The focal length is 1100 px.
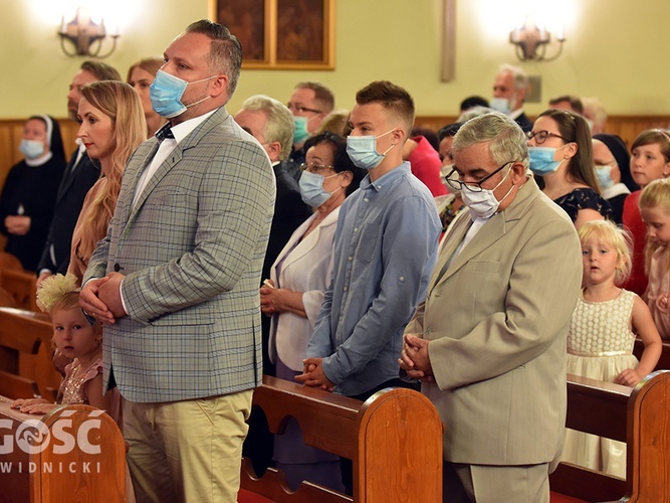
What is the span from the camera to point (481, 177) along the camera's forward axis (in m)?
3.04

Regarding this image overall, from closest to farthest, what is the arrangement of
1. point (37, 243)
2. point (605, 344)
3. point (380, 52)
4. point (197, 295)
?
point (197, 295)
point (605, 344)
point (37, 243)
point (380, 52)

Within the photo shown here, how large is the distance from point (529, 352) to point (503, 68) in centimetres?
628

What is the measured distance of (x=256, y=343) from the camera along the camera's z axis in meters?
2.94

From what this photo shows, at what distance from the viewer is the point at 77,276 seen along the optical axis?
372cm

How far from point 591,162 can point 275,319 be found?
142 centimetres

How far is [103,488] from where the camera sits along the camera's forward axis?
9.23 feet

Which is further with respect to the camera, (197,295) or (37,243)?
(37,243)

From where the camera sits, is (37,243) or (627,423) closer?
(627,423)

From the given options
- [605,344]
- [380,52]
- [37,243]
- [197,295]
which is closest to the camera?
[197,295]

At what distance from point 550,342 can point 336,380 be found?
3.06 ft

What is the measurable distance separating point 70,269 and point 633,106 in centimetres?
858

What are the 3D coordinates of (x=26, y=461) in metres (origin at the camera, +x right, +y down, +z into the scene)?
(-0.81, 0.55, 2.87)

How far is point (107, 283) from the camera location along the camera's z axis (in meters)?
2.87

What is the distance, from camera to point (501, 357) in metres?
2.92

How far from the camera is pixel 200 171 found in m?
2.87

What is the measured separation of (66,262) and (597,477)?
7.69ft

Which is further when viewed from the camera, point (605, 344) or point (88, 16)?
point (88, 16)

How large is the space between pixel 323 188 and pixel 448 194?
3.27ft

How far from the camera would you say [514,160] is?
305cm

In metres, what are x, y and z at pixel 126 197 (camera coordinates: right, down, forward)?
(-0.57, -0.15, 3.02)

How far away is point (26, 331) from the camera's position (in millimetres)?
4784

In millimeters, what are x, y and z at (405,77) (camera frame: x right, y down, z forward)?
(654, -1612, 10214)
